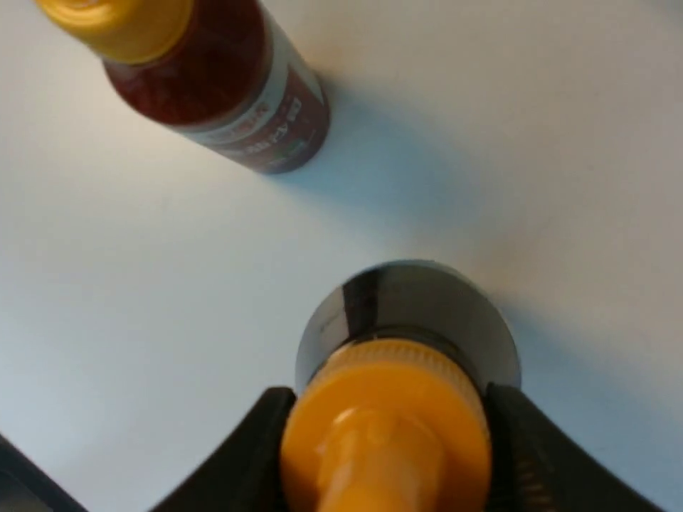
Operator: the camera and pixel (491, 243) less than 20 cm apart?
Robot: No
Operator: How much is the distance from pixel (133, 104) to pixel (1, 374)? I need it in cm.
Robot: 20.0 cm
Operator: hey which is further back, pixel (44, 211) or pixel (133, 104)
Robot: Pixel (44, 211)
